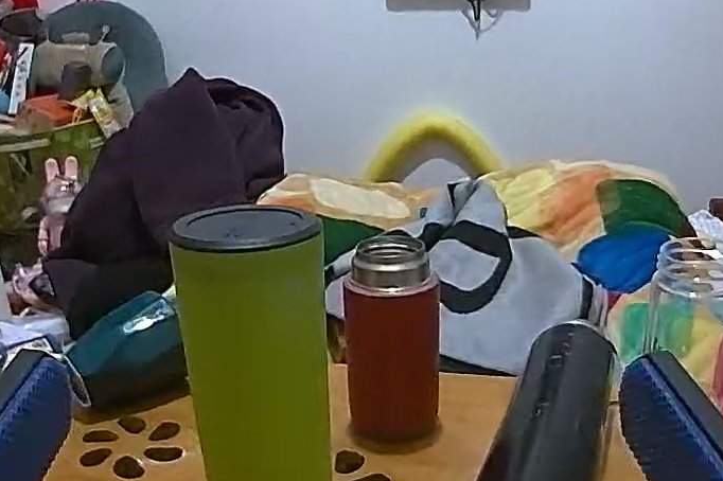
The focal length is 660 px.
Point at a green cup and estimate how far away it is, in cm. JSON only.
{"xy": [245, 264], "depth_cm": 24.8}
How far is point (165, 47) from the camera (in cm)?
213.5
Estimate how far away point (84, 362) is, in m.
0.43
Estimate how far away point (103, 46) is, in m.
1.98
